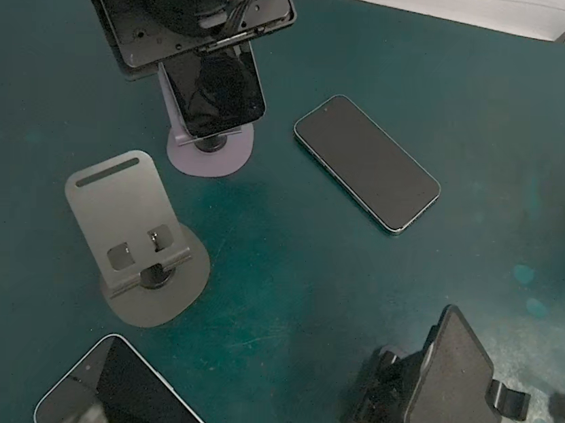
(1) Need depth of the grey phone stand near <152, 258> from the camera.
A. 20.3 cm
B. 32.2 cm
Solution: B
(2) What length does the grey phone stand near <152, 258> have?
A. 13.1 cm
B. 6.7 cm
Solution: A
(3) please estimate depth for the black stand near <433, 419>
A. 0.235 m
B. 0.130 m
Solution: A
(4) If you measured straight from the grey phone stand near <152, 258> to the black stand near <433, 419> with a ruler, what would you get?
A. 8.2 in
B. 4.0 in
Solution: A
